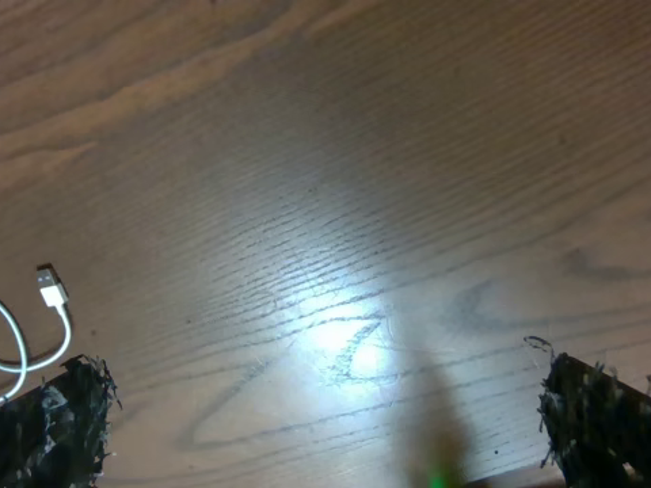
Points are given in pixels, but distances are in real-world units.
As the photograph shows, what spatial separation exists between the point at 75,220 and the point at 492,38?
0.27 m

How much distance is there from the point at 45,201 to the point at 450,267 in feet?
0.87

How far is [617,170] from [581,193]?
23mm

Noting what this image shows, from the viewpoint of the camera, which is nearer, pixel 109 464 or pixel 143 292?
pixel 143 292

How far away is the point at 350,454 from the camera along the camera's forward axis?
34.4 cm

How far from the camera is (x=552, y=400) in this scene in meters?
0.09

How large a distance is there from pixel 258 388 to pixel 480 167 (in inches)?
8.52

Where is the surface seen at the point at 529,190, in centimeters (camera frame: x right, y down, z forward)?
(12.2, -3.2, 26.6)

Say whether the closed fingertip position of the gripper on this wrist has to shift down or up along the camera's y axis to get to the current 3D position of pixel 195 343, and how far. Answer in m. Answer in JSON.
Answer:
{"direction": "down", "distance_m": 0.037}

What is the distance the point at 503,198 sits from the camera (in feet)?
0.88

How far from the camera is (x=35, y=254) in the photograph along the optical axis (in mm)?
289

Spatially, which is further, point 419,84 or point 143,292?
point 143,292

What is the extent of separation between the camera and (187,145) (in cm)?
26.1

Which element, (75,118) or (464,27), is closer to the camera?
(464,27)

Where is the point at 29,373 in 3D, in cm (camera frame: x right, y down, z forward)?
(-22.4, 9.8, 32.5)

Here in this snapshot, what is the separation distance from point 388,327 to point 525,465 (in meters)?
0.17

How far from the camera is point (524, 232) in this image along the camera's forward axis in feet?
0.90

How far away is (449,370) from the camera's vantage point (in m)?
0.31

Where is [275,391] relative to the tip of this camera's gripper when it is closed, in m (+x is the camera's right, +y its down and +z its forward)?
(-0.034, 0.074, 0.229)

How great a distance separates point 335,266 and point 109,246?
0.15 m

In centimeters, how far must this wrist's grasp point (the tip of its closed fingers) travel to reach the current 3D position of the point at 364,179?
18.8

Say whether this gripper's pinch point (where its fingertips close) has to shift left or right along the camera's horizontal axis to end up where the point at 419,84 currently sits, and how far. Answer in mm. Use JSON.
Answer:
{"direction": "right", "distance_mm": 55}

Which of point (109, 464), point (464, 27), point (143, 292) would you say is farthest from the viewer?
point (109, 464)

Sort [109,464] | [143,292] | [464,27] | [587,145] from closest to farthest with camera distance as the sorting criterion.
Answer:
[464,27] < [587,145] < [143,292] < [109,464]

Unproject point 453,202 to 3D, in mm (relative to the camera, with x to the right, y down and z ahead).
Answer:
(78, -25, 270)

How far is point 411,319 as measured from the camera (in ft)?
0.98

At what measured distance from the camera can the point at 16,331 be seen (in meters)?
0.31
